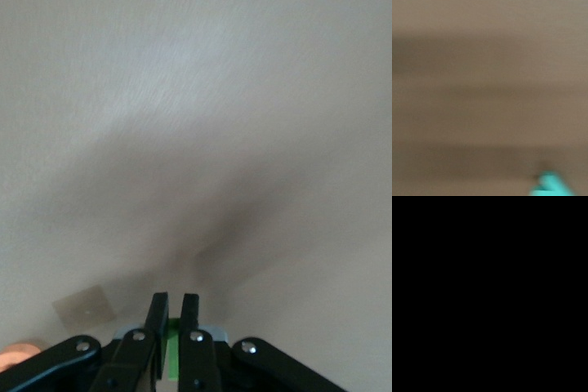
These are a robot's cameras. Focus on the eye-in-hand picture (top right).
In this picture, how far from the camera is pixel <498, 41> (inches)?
Around 8.6 inches.
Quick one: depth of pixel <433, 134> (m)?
Looks like 0.242 metres.
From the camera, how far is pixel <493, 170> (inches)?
Pixel <493, 170> sits about 9.8 inches away.
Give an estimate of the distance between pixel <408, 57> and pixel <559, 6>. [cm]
Approximately 11.3 centimetres.
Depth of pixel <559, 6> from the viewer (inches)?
Its depth is about 8.3 inches.
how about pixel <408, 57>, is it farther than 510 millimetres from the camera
No.
